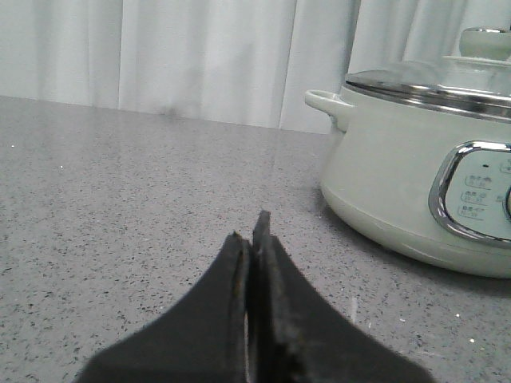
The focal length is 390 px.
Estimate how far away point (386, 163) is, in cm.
31.5
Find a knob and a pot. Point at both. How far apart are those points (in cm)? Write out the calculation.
Knob: at (485, 41), depth ≈ 34.5 cm
Pot: at (415, 183), depth ≈ 30.0 cm
Difference across the image ≈ 14.6 cm
Depth difference = 34.5 − 30.0 = 4.5 cm
Distance = √(difference across the image² + depth difference²) = √(14.6² + 4.5²) = 15.3 cm
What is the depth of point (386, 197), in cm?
31.7
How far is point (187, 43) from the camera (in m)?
0.73
